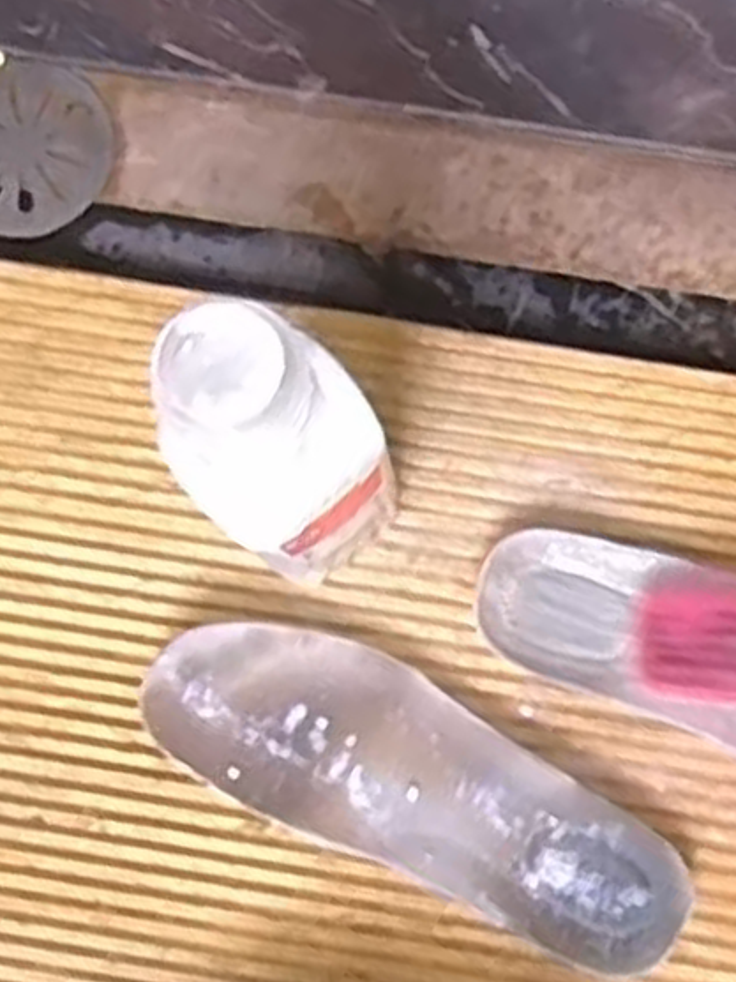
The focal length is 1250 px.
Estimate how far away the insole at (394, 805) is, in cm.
48.7
